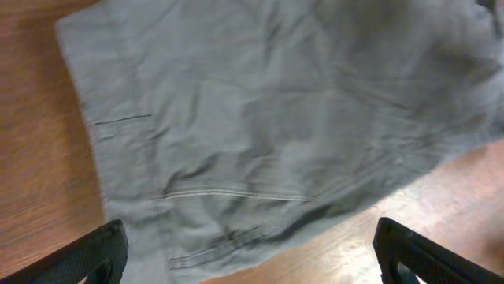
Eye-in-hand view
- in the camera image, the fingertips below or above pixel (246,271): Above
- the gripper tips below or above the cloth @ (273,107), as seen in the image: Below
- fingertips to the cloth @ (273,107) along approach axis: 16.6 centimetres
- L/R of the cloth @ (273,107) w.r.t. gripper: Right
